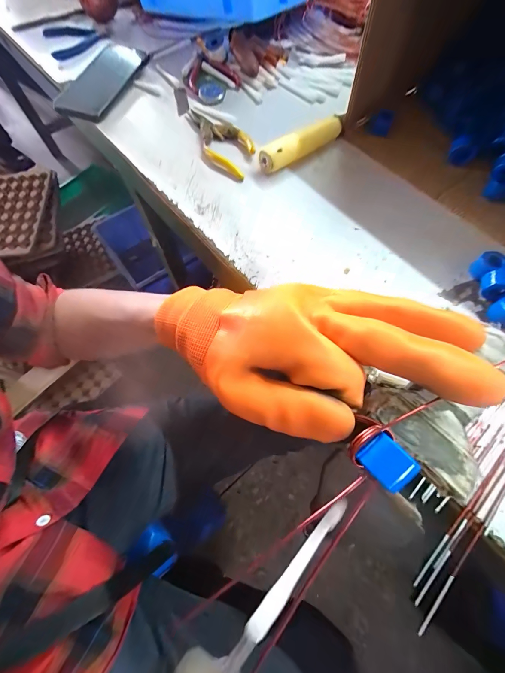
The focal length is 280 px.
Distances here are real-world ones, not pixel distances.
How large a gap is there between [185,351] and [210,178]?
0.853ft

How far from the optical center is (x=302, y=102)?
1.475 ft

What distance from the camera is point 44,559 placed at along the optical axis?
309 mm

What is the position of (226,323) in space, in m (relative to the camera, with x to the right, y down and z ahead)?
(-0.017, -0.008, 0.181)

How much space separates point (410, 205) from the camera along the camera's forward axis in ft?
1.12

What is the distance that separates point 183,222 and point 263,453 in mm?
377

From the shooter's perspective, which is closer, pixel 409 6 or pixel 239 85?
pixel 409 6

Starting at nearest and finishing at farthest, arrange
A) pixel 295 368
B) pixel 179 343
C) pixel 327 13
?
pixel 295 368 → pixel 179 343 → pixel 327 13

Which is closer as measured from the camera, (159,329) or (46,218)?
(159,329)

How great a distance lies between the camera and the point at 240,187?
1.146 ft

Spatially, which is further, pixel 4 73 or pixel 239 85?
pixel 4 73

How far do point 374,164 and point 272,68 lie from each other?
281 mm

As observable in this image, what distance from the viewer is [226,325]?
0.18 m

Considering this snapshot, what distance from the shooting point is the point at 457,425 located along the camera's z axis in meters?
0.15

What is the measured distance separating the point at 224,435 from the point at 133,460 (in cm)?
14.6

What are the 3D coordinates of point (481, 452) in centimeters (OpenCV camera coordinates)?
(17.6, 8.9, 21.8)

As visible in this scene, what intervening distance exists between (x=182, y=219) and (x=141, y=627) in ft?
1.66

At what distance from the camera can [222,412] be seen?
1.620ft

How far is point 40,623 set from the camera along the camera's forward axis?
0.28 metres

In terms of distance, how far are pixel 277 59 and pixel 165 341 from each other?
1.763 feet

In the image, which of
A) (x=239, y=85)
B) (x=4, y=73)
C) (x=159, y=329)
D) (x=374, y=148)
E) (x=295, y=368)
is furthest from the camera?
(x=4, y=73)

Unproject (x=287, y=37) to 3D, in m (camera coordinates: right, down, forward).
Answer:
(0.065, -0.546, 0.517)

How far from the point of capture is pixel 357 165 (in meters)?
0.37
